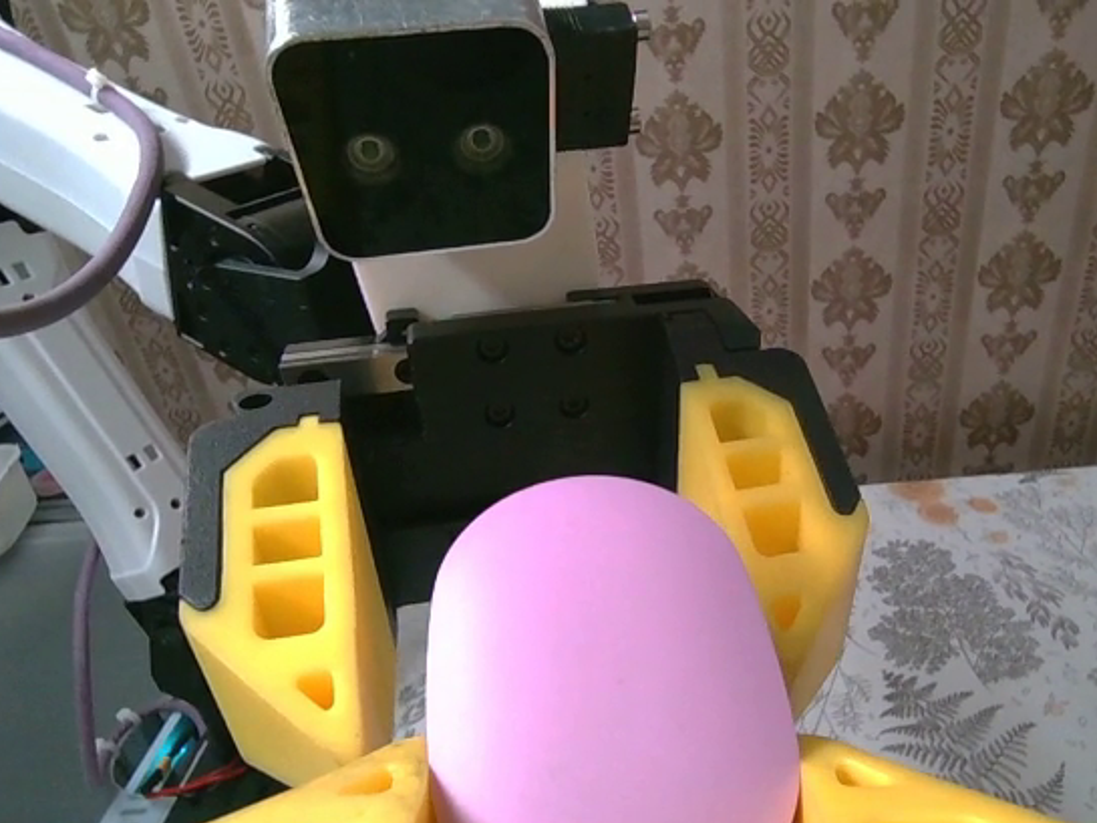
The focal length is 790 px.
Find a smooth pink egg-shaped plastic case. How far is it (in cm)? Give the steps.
Pixel: (612, 753)
Edges: (427, 721), (790, 721)
Apparent size = 790 - 427 = 363 px
Real size ≈ 3.8 cm
Depth = focal length × real size / apparent size = 790 × 3.8 / 363 = 8.3 cm
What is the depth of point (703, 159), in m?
0.633
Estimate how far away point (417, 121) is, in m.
0.120
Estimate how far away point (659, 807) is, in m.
0.075
